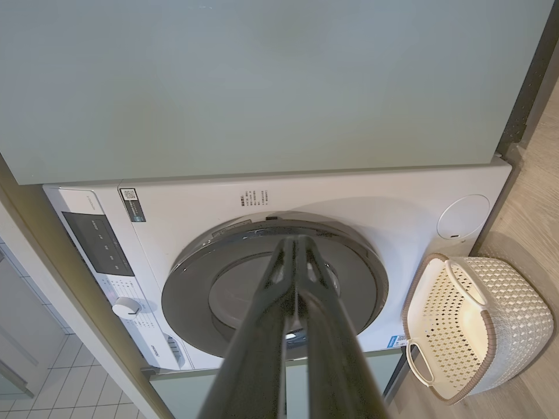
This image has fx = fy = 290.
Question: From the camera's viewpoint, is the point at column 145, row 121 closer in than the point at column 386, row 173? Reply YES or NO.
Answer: YES

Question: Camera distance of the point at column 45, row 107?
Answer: 36.7 cm

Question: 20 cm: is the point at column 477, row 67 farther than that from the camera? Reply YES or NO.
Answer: YES

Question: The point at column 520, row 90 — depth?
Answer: 41.1 cm

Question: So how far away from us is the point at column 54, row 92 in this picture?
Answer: 35.8 cm

